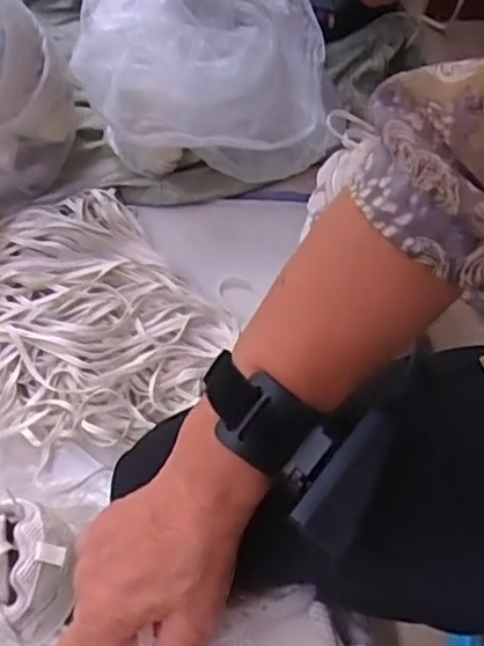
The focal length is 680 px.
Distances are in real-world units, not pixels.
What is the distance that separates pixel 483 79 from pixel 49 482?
0.662 m

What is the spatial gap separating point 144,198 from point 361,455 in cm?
73.1

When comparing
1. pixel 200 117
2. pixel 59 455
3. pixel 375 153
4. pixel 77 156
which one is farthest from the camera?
pixel 77 156

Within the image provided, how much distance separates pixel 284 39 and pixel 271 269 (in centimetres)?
35.9

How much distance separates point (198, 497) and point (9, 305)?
2.005 ft

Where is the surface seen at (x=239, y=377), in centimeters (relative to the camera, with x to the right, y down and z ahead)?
(-0.1, 2.5, 30.8)

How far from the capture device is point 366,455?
0.324m

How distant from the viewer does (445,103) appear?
0.271 meters

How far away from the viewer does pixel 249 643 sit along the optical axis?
0.365 metres

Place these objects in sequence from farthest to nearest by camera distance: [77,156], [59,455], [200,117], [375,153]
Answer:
[77,156] > [200,117] > [59,455] > [375,153]

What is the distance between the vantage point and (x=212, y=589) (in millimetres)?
316

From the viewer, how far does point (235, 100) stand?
3.012 ft

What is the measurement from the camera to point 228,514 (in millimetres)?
312

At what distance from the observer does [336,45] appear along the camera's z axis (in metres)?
1.208

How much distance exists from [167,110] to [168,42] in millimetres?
92

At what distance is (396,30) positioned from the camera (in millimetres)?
1204

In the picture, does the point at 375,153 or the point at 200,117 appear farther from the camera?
the point at 200,117

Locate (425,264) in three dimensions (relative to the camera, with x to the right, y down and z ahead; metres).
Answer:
(0.078, -0.025, 0.283)

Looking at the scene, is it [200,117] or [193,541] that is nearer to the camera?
[193,541]

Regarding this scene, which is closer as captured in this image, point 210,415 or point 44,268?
point 210,415

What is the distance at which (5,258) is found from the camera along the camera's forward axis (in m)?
0.881

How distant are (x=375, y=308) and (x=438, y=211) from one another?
0.050m

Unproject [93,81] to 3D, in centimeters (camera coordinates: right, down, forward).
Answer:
(-19.2, -31.1, 85.4)
